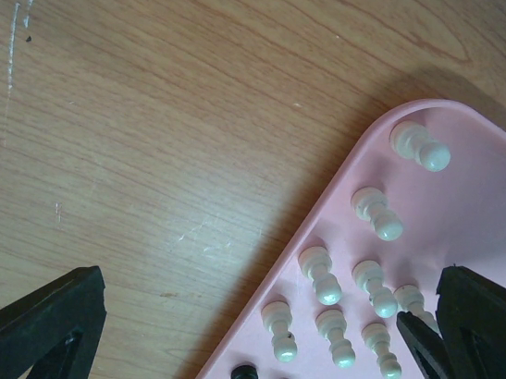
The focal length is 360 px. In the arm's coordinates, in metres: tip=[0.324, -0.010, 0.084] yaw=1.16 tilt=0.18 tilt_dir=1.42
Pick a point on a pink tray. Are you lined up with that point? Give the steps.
Pink tray: pixel (488, 214)
Going straight down, the gripper lands at: (243, 175)
Gap right in the picture ≈ 0.128 m
Gap up in the picture ≈ -0.031 m
Picture right, in the arm's axes = (cos(yaw), sin(yaw)) = (cos(1.16), sin(1.16)) = (0.399, 0.917)
Picture up, in the arm's axes = (-sin(yaw), cos(yaw)) = (-0.917, 0.399)
Move = gap right × picture right + gap up × picture up = 0.128 × (0.399, 0.917) + (-0.031) × (-0.917, 0.399) = (0.079, 0.105) m
Target = tip + move = (0.324, -0.010) + (0.079, 0.105) = (0.403, 0.095) m
Distance to move = √(0.079² + 0.105²) = 0.131 m
Lined up (within 0.02 m)? 0.131 ≥ 0.02, so no
